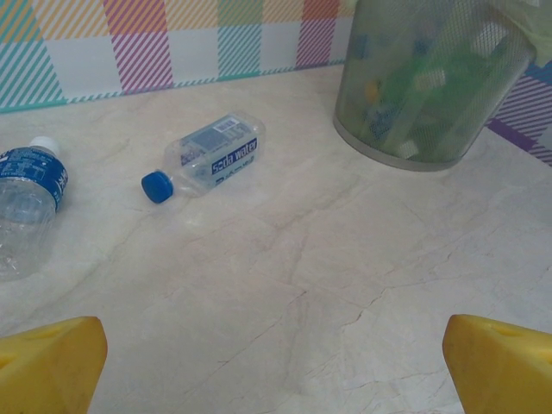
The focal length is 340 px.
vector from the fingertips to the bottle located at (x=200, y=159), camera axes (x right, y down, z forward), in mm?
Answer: [-76, -87, 270]
